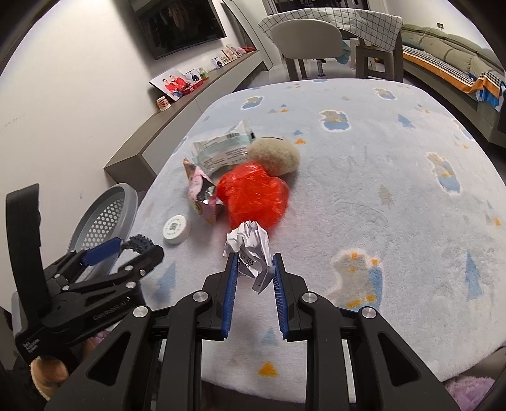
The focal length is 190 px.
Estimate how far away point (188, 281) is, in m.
0.198
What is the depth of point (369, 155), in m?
0.231
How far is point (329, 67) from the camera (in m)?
2.007
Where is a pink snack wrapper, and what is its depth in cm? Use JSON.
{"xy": [201, 193], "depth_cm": 20.1}
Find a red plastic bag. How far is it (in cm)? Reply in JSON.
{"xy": [253, 196], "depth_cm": 14.6}
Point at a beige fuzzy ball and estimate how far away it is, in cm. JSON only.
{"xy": [275, 155], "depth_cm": 20.2}
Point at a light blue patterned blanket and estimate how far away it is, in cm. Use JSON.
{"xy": [379, 190], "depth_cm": 19.5}
